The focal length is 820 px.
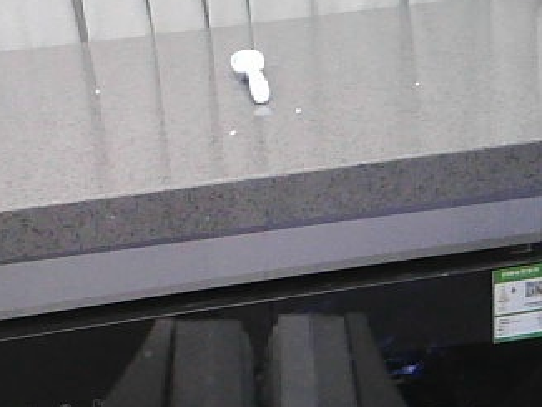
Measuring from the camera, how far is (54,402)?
0.636 metres

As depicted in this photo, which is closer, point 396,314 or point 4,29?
point 396,314

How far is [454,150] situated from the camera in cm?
60.6

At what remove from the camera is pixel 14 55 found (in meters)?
1.117

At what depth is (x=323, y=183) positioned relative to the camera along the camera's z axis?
1.976ft

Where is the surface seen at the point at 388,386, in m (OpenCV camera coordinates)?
(0.014, 0.022, 0.100)

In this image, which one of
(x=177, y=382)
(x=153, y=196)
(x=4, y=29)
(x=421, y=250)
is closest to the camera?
(x=177, y=382)

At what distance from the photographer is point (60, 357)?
0.622 m

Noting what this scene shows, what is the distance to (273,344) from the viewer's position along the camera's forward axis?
107 mm

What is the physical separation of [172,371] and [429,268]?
0.562 meters

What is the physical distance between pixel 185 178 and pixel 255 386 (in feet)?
1.674

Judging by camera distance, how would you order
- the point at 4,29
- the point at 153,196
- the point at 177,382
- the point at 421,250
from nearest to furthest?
1. the point at 177,382
2. the point at 153,196
3. the point at 421,250
4. the point at 4,29

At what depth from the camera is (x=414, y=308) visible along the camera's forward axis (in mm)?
650

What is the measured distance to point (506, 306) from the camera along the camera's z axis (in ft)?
2.172

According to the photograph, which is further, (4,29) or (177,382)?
(4,29)

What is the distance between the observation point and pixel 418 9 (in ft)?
3.771

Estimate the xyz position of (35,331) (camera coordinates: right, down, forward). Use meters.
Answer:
(-0.174, 0.095, 0.615)

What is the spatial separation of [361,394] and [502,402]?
64.4cm

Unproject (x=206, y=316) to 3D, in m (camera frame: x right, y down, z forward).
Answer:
(-0.048, 0.086, 0.627)

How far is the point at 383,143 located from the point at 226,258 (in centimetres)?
14.8

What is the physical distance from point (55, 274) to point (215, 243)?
12.0 cm

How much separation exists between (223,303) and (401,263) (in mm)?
142

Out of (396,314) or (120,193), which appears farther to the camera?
(396,314)
